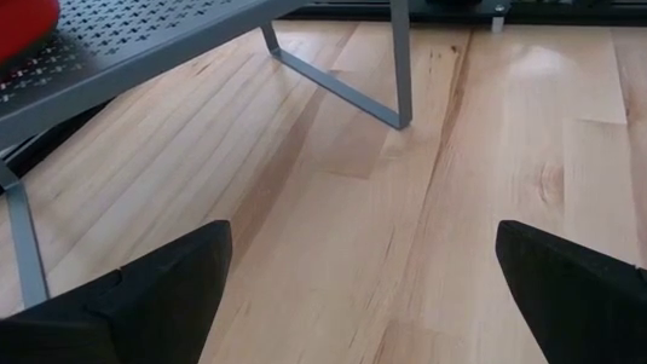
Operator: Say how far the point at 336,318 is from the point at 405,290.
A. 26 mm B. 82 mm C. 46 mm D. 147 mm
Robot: C
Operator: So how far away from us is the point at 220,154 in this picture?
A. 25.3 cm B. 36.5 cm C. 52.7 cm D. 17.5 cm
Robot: B
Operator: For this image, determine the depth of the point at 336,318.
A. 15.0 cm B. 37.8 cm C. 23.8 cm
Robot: C
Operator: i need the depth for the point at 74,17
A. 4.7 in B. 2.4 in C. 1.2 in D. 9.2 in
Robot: D
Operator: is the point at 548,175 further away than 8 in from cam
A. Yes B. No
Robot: A
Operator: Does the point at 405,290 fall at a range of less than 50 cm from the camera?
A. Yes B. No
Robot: A
